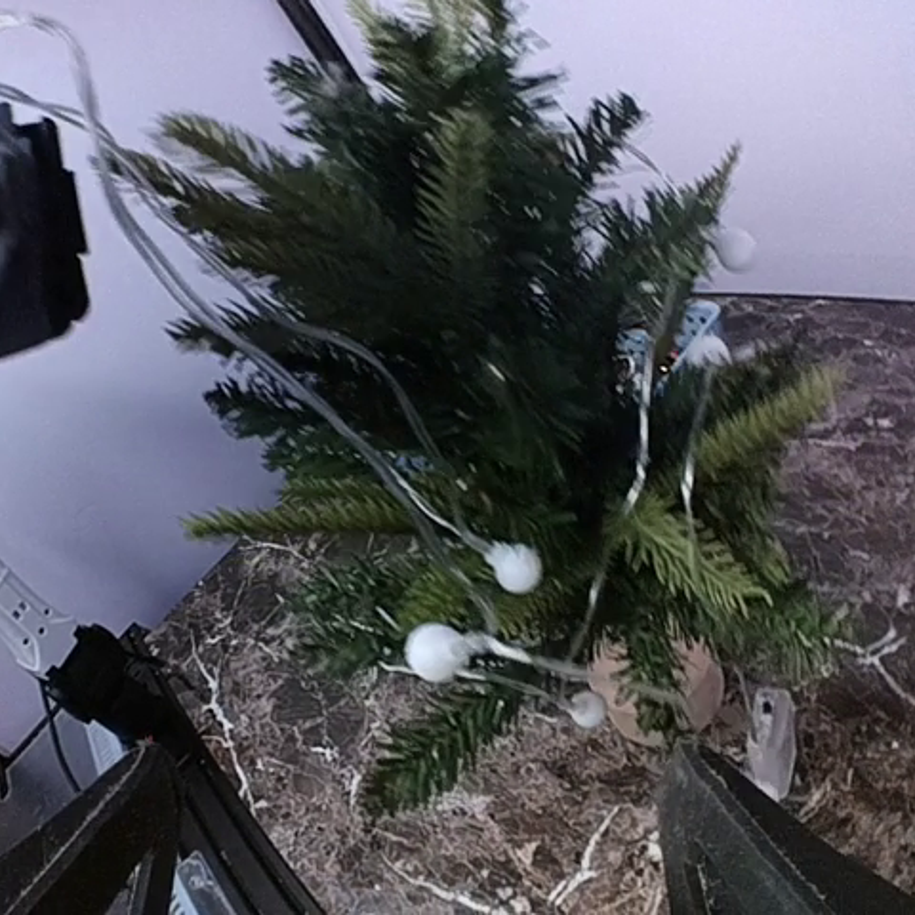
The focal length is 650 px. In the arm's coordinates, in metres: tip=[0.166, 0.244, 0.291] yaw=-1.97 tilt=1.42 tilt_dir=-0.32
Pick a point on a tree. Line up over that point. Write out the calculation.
Tree: pixel (475, 208)
Spot straight below the gripper: below the picture
Gap right in the picture ≈ 0.040 m
Gap up in the picture ≈ 0.148 m
Picture right, in the arm's axes = (cos(yaw), sin(yaw)) = (cos(-1.97), sin(-1.97)) = (-0.389, -0.921)
Picture up, in the arm's axes = (-sin(yaw), cos(yaw)) = (0.921, -0.389)
Move = gap right × picture right + gap up × picture up = 0.040 × (-0.389, -0.921) + 0.148 × (0.921, -0.389) = (0.121, -0.094) m
Goal = tip + move = (0.166, 0.244) + (0.121, -0.094) = (0.287, 0.150) m
Length of the move = √(0.121² + (-0.094)²) = 0.153 m
Lined up to begin with (within 0.02 m)? 0.153 ≥ 0.02, so no
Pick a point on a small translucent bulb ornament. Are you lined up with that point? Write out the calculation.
Small translucent bulb ornament: pixel (589, 710)
Spot straight below the gripper: below the picture
Gap right in the picture ≈ 0.000 m
Gap up in the picture ≈ 0.095 m
Picture right, in the arm's axes = (cos(yaw), sin(yaw)) = (cos(-1.97), sin(-1.97)) = (-0.389, -0.921)
Picture up, in the arm's axes = (-sin(yaw), cos(yaw)) = (0.921, -0.389)
Move = gap right × picture right + gap up × picture up = 0.000 × (-0.389, -0.921) + 0.095 × (0.921, -0.389) = (0.087, -0.037) m
Goal = tip + move = (0.166, 0.244) + (0.087, -0.037) = (0.253, 0.207) m
Length of the move = √(0.087² + (-0.037)²) = 0.095 m
Lined up (within 0.02 m)? 0.095 ≥ 0.02, so no
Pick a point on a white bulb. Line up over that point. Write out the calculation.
White bulb: pixel (513, 561)
Spot straight below the gripper: below the picture
Gap right in the picture ≈ 0.004 m
Gap up in the picture ≈ 0.098 m
Picture right, in the arm's axes = (cos(yaw), sin(yaw)) = (cos(-1.97), sin(-1.97)) = (-0.389, -0.921)
Picture up, in the arm's axes = (-sin(yaw), cos(yaw)) = (0.921, -0.389)
Move = gap right × picture right + gap up × picture up = 0.004 × (-0.389, -0.921) + 0.098 × (0.921, -0.389) = (0.089, -0.042) m
Goal = tip + move = (0.166, 0.244) + (0.089, -0.042) = (0.255, 0.202) m
Length of the move = √(0.089² + (-0.042)²) = 0.098 m
Lined up to begin with (within 0.02 m)? 0.098 ≥ 0.02, so no
